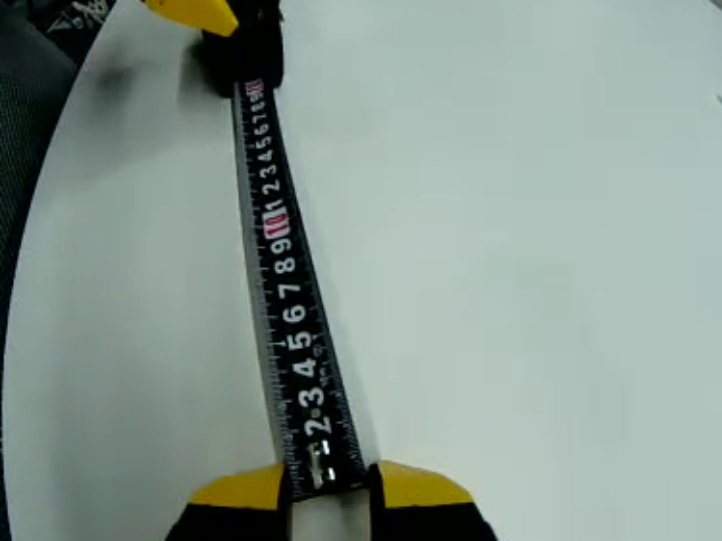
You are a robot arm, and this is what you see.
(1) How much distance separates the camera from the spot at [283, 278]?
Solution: 0.145 m
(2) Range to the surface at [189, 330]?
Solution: 0.150 m
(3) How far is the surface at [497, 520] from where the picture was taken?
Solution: 0.118 m
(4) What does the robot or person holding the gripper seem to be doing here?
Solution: It seems to be pulling out or holding the end of a tape measure.
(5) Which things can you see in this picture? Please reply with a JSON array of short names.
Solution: ["black tape measure with white numbers", "white table", "yellow and black gripper fingers", "yellow object at the top edge", "dark mesh-like surface at the left edge"]
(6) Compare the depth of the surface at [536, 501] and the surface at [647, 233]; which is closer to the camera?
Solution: The surface at [536, 501]
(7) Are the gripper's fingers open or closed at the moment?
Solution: The fingers are closed on the end of the strip, with a gap between them only as wide as what they hold.
